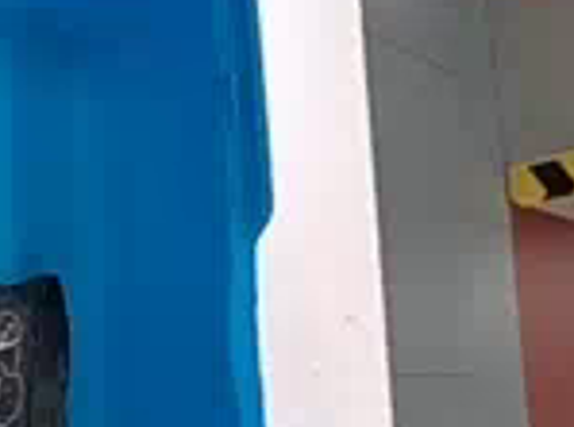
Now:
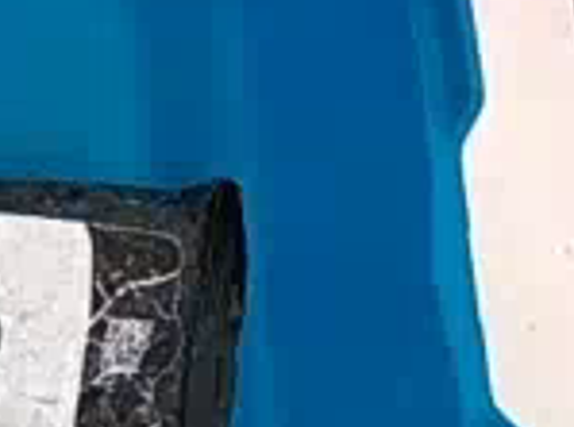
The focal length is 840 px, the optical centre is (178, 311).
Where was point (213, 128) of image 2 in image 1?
[70, 209]
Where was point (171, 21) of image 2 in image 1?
[41, 121]
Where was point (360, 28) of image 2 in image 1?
[187, 149]
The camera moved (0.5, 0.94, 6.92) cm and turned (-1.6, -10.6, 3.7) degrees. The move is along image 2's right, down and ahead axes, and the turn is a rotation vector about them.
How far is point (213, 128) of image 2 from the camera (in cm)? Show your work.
In image 1: (70, 209)
Lens distortion: small
With the camera's turn undone = (70, 209) rotated by (1.6, 10.6, -3.7) degrees = (219, 188)
Disparity in y = 188 - 128 = 60 px
Pixels from centre = 188 - 311 = -123 px
Depth = (focal length * move down - pixels from centre * move ahead) / disparity = (840 * 0.94 - (-123) * 6.92) / 60 = (789.6 - (-851.16)) / 60 = 1640.76 / 60 = 27.3 cm
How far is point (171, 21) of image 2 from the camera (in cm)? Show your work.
In image 1: (41, 121)
Lens distortion: small
With the camera's turn undone = (41, 121) rotated by (1.6, 10.6, -3.7) degrees = (185, 103)
Disparity in y = 103 - 21 = 82 px
Pixels from centre = 103 - 311 = -208 px
Depth = (focal length * move down - pixels from centre * move ahead) / disparity = (840 * 0.94 - (-208) * 6.92) / 82 = (789.6 - (-1439.36)) / 82 = 2228.96 / 82 = 27.2 cm
